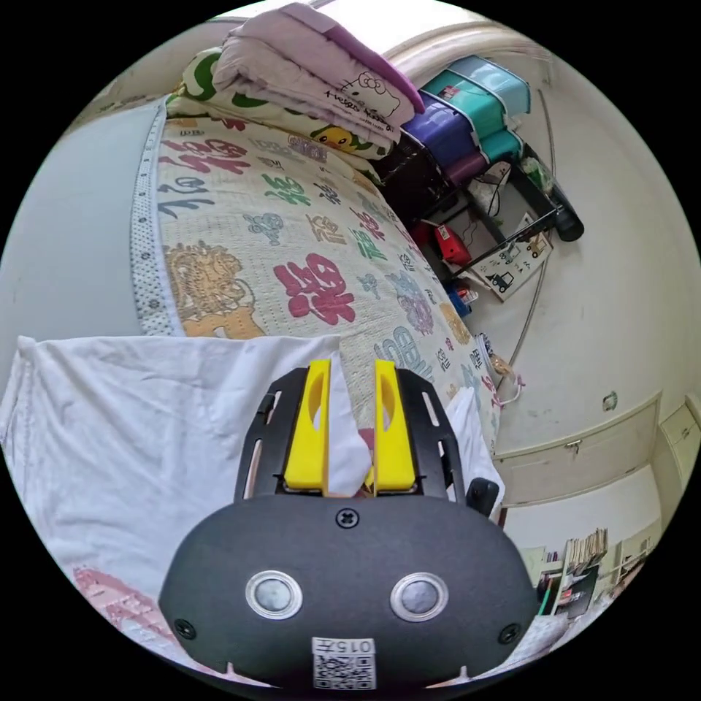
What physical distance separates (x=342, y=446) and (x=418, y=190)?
99.84 inches

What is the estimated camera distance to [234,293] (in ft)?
1.111

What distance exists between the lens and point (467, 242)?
7.983 ft

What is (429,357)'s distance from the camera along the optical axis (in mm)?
772

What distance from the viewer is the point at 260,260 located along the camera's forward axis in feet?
1.306

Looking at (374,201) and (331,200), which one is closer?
(331,200)

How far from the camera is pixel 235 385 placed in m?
0.296

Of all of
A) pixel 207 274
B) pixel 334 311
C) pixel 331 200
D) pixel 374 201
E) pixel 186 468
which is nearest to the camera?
pixel 186 468

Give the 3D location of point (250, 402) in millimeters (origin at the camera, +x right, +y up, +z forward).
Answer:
(-166, -72, 305)

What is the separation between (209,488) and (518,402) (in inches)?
150.00

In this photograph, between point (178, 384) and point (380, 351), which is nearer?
point (178, 384)

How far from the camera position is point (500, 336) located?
2.581 m

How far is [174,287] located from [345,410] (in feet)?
1.313

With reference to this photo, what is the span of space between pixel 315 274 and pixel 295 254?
0.250ft

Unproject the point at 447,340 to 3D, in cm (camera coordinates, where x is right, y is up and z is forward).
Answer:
(47.9, 8.8, 97.2)

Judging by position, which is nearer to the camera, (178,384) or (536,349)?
(178,384)

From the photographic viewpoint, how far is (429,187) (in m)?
1.742

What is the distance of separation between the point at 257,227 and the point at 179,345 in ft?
1.154

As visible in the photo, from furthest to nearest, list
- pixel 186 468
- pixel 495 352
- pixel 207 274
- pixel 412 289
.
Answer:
pixel 495 352 → pixel 412 289 → pixel 207 274 → pixel 186 468

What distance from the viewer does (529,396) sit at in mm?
2513

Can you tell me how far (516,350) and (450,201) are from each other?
2307 mm

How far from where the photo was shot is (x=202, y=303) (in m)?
0.292

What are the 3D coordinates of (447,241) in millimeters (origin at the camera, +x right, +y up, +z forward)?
(1113, 1358, 2018)
